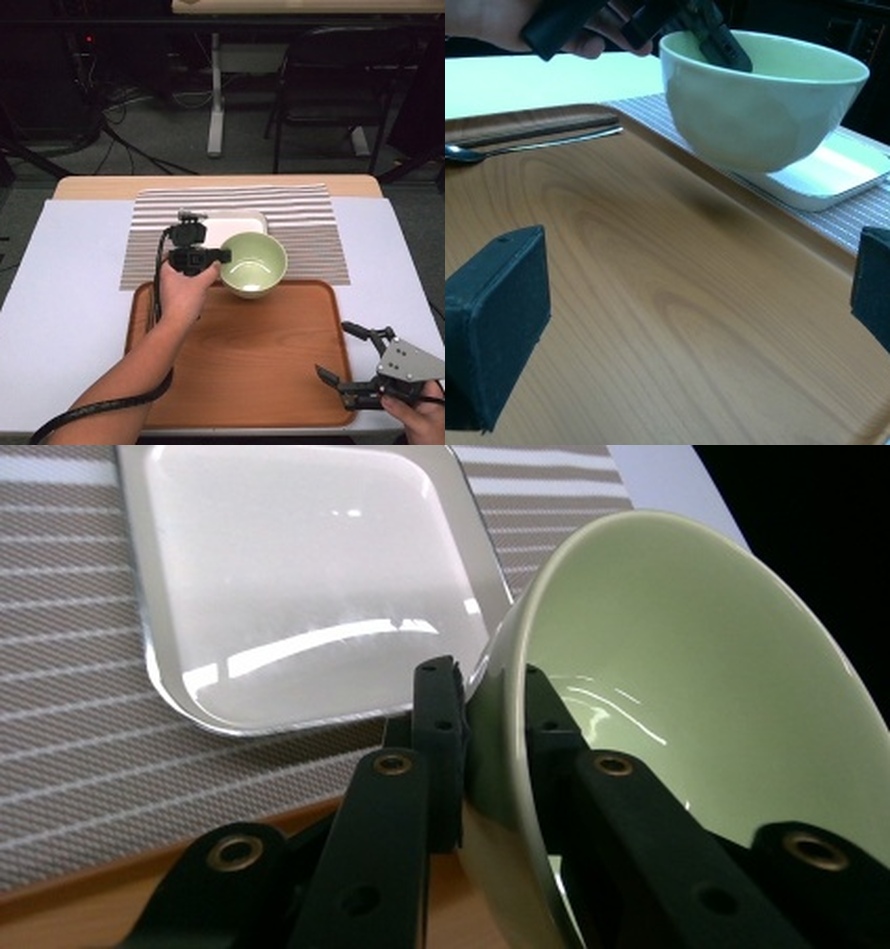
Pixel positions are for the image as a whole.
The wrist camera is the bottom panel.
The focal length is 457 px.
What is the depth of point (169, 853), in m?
0.135
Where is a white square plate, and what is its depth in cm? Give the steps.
Position in the image: (292, 561)
Edges: (141, 597), (491, 548)
Size in pixels = sqrt((491 - 141)^2 + (597 - 548)^2) = 353 px
True size: about 15.1 cm
Distance = focal length * true size / size in pixels = 457 * 15.1 / 353 = 19.5 cm
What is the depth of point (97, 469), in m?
0.175
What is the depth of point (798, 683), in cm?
12.2
